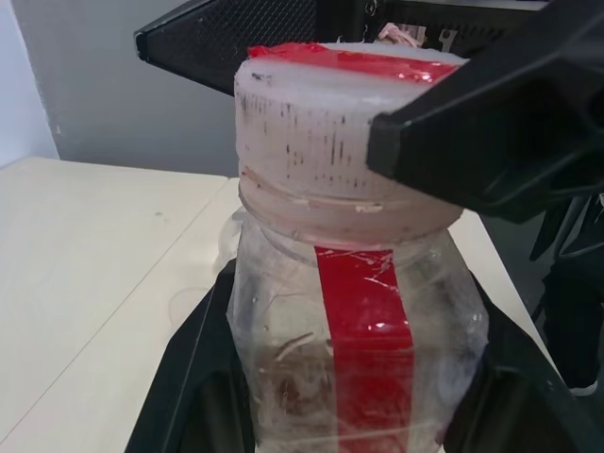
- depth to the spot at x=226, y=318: 0.066 m
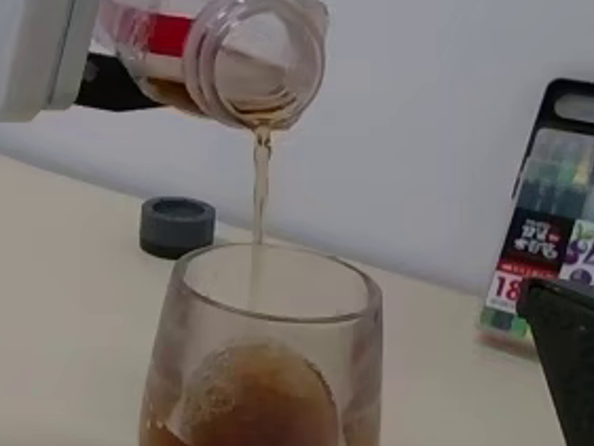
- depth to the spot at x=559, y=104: 0.636 m
